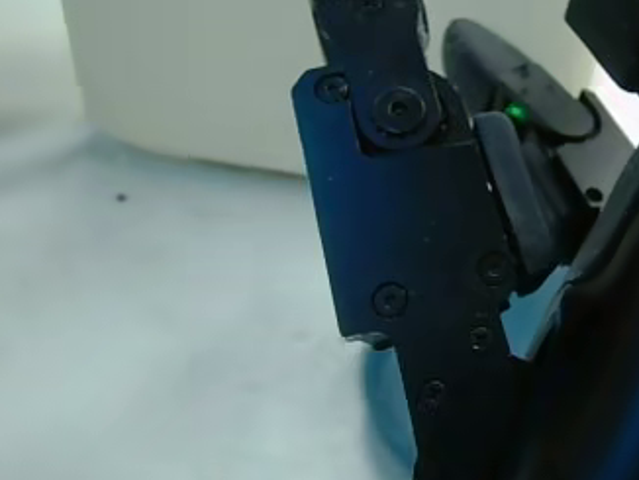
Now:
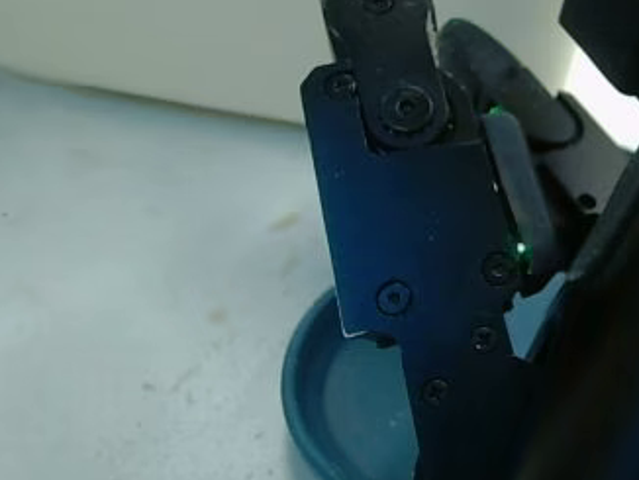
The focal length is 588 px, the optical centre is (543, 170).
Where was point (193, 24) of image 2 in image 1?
[289, 115]
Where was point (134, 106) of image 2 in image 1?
[237, 182]
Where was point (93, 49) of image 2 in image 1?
[209, 137]
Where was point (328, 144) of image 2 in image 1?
on the gripper
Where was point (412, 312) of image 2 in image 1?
on the gripper
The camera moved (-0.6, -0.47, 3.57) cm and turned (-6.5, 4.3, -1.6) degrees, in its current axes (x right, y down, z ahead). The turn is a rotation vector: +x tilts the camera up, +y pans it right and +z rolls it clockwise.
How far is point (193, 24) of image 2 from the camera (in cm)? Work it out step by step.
Match in image 1: (289, 115)
Lens distortion: small
Corrected for the turn = (289, 115) rotated by (6.5, -4.3, 1.6) degrees = (232, 35)
Shift in x = 232 − 193 = 39 px
Pixels from centre = 232 − 543 = -311 px
Depth = (focal length × move right − pixels from centre × move ahead) / shift = (588 × (-0.6) − (-311) × 3.57) / 39 = (-352.8 − (-1110.27)) / 39 = 757.47 / 39 = 19.4 cm
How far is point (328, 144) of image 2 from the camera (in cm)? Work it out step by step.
Match in image 1: it moves with the camera, so can't triangulate
Depth by eye ≈ 8.0 cm
